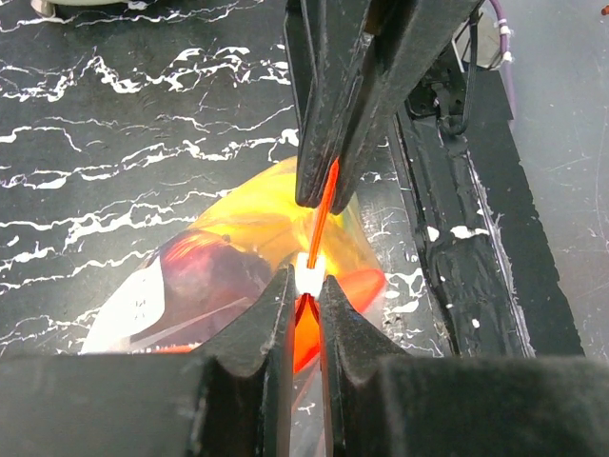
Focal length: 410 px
> Could you estimate how far the spot at pixel x=304, y=436 is from the camera? No need to be exact.
approx. 14 inches
> Estimate the depth separation of the spot at pixel x=272, y=89 relative to the spot at pixel x=479, y=327. No need to be exact.
approx. 2 inches
> Is the gap between the camera and the spot at pixel x=88, y=261 smaller than 8 inches? (yes/no)
no
> How far is the spot at pixel x=201, y=155 from me, looking through this camera? No need to be exact.
approx. 17 inches
